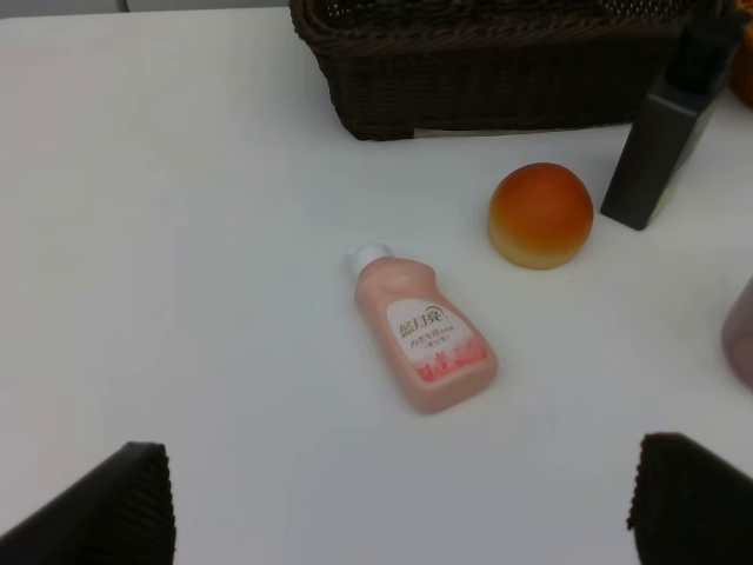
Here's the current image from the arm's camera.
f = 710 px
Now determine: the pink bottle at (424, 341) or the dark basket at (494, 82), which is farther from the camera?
The dark basket.
